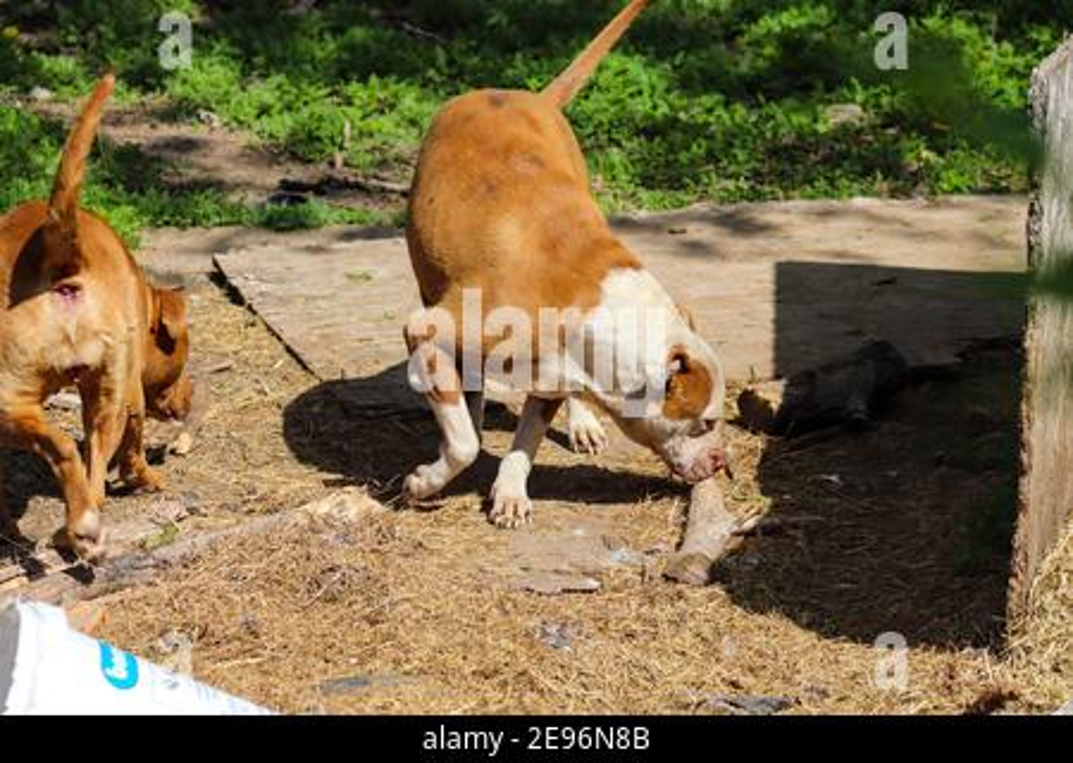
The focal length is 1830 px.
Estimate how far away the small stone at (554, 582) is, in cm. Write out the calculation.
Edges: (517, 582), (601, 582)
True size: about 26.9 cm
Size in the image = 601 - 517 = 84 px
Depth = focal length * true size / size in the image = 1830 * 26.9 / 84 = 586.0 cm
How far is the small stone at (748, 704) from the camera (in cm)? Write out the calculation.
Edges: (705, 703), (794, 703)
True size: about 23.9 cm
Size in the image = 794 - 705 = 89 px
Depth = focal length * true size / size in the image = 1830 * 23.9 / 89 = 491.4 cm
